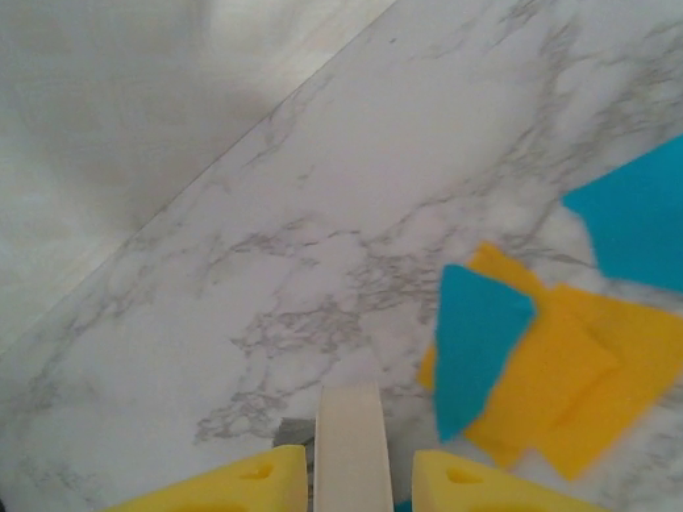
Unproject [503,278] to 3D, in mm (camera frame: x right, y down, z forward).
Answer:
(62, 9, 197)

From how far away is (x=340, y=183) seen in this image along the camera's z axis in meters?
0.270

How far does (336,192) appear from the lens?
0.884ft

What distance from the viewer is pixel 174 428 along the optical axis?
0.945ft

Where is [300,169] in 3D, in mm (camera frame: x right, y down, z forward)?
(-23, -48, 293)

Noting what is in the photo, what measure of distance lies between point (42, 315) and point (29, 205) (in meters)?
0.137

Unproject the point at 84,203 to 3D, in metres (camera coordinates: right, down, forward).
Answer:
(-0.169, -0.035, 0.347)

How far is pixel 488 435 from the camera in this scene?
181 mm

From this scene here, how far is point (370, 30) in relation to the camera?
0.963ft

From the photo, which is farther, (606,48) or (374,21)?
(374,21)

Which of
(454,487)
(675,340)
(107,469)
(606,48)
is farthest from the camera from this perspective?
(107,469)

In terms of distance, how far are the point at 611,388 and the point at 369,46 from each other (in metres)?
0.216

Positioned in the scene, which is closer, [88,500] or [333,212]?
[333,212]

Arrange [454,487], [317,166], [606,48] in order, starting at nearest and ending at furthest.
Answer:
[454,487] < [606,48] < [317,166]

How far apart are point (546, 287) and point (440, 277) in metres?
0.045

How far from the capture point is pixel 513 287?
19.3cm

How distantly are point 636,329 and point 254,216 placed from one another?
0.208 metres

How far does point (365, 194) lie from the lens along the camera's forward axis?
0.840 feet

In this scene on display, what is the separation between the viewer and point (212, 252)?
12.52 inches

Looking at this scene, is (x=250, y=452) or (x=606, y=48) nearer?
(x=606, y=48)

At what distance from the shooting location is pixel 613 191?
7.11 inches

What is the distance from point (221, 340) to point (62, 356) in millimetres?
180

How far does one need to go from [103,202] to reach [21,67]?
0.106m
